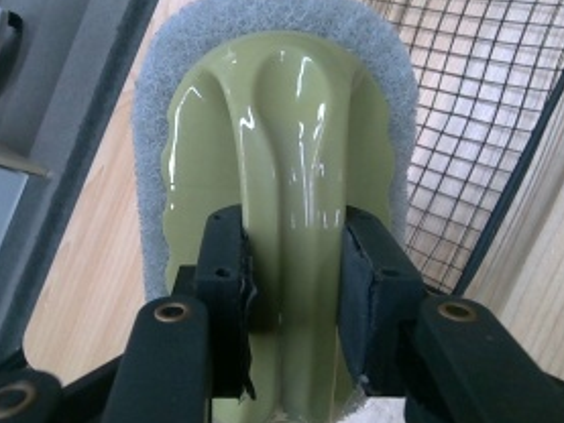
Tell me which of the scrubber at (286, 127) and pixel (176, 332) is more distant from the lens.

the scrubber at (286, 127)

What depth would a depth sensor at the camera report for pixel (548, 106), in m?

around 0.269m

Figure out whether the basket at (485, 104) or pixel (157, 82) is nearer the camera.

pixel (157, 82)

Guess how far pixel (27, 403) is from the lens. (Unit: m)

around 0.053m

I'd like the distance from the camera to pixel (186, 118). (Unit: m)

around 0.105m

